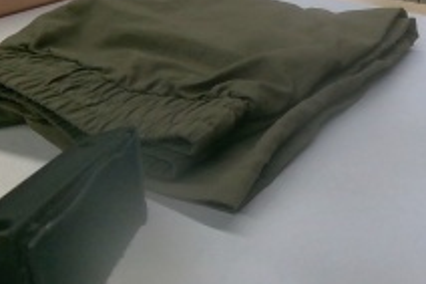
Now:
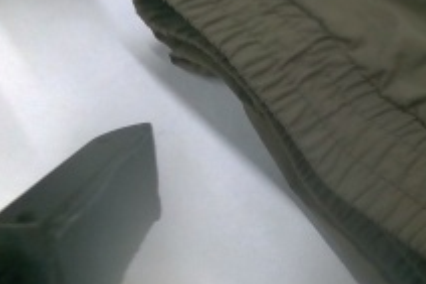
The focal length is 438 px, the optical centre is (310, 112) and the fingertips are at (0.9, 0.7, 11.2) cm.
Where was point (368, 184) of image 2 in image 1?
[119, 126]
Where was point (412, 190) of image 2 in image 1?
[148, 119]
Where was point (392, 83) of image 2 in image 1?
[135, 83]
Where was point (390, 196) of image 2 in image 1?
[133, 125]
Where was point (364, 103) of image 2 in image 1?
[118, 97]
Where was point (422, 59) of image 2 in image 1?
[154, 67]
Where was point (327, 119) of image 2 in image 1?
[88, 106]
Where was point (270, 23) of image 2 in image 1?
[35, 66]
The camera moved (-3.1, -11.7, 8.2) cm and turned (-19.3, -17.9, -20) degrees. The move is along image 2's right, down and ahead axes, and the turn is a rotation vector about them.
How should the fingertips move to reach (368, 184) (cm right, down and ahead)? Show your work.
Match in image 1: (119, 126)
Lens distortion: small
Without the rotation = (119, 126) rotated by (19.3, 17.9, 20) degrees = (290, -62)
Shift in y = -62 − 184 = -246 px
Pixels from centre = -62 − 112 = -174 px
Depth = (focal length × move down − pixels from centre × move ahead) ÷ shift = (438 × (-11.7) − (-174) × 8.2) ÷ (-246) = (-5124.6 − (-1426.8)) ÷ (-246) = -3697.8 ÷ (-246) = 15.0 cm
Right of the camera = (x − centre x) × depth ÷ focal length = (368 − 310) × 15.0 ÷ 438 = 2.0 cm
Down from the camera = (y − centre y) × depth ÷ focal length = (184 − 112) × 15.0 ÷ 438 = 2.5 cm
Offset = (right, down, depth) − fingertips = (2.0, 2.5, 15.0) − (0.9, 0.7, 11.2) = (1.1, 1.8, 3.8) cm
Would closing now pinch that exact spot? no
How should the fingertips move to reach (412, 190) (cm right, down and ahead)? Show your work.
Match in image 1: (148, 119)
Lens distortion: small
Without the rotation = (148, 119) rotated by (19.3, 17.9, 20) degrees = (318, -61)
Shift in y = -61 − 190 = -251 px
Pixels from centre = -61 − 112 = -173 px
Depth = (focal length × move down − pixels from centre × move ahead) ÷ shift = (438 × (-11.7) − (-173) × 8.2) ÷ (-251) = (-5124.6 − (-1418.6)) ÷ (-251) = -3706 ÷ (-251) = 14.8 cm
Right of the camera = (x − centre x) × depth ÷ focal length = (412 − 310) × 14.8 ÷ 438 = 3.4 cm
Down from the camera = (y − centre y) × depth ÷ focal length = (190 − 112) × 14.8 ÷ 438 = 2.6 cm
Offset = (right, down, depth) − fingertips = (3.4, 2.6, 14.8) − (0.9, 0.7, 11.2) = (2.5, 1.9, 3.6) cm
Would closing now pinch that exact spot? no
